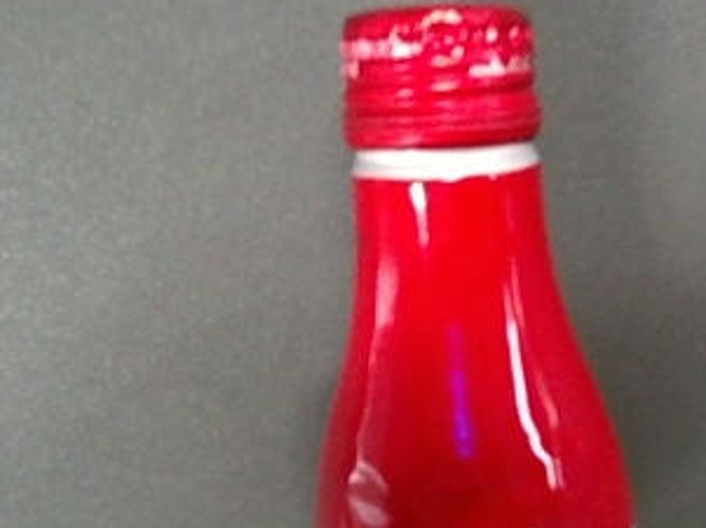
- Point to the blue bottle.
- No blue bottle in view, so I can't say.
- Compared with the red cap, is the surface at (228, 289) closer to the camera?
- no
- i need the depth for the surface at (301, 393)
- roughly 0.169 metres
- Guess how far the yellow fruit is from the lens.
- The camera can't see the yellow fruit from here.
